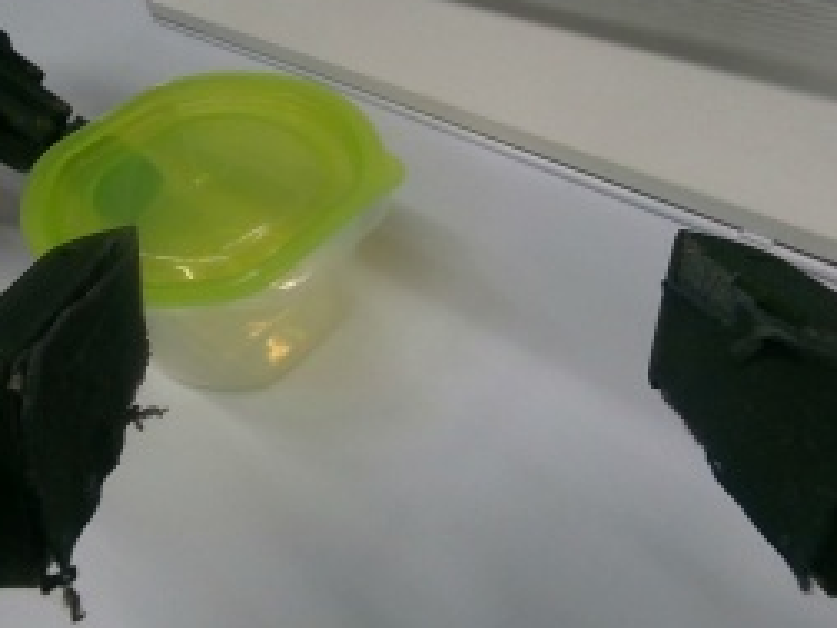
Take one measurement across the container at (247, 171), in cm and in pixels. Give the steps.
Physical size ~ 10.1 cm
Edges: (120, 109), (342, 314)
Size in pixels = sqrt((342 - 120)**2 + (314 - 109)**2) = 302 px
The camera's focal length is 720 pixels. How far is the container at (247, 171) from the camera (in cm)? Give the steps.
Distance = focal length * physical size / size in pixels = 720 * 10.1 / 302 = 24.1 cm
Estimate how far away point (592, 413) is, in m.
0.210
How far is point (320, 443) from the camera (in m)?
0.215
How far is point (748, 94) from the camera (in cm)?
28.6
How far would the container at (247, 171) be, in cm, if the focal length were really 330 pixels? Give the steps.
Distance = focal length * physical size / size in pixels = 330 * 10.1 / 302 = 11.0 cm
